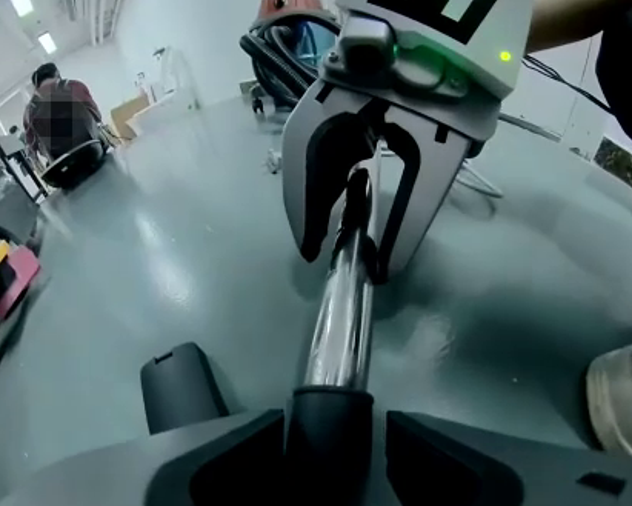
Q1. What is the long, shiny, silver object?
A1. It is a chrome metal tube.

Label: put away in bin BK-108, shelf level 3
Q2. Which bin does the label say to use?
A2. Bin BK-108

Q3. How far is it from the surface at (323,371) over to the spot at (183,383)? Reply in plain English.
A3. Straight-line distance, the surface at (323,371) to the spot at (183,383): 85 mm.

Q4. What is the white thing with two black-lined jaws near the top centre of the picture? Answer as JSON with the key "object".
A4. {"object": "robot gripper"}

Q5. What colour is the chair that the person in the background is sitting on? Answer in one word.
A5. Black

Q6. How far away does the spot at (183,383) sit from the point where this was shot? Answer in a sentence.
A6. Judging by eye, the spot at (183,383) is 112 mm from the camera.

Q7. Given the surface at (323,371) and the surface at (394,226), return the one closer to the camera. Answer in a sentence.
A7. Of the surface at (323,371) and the surface at (394,226), the lower depth value goes to the surface at (323,371).

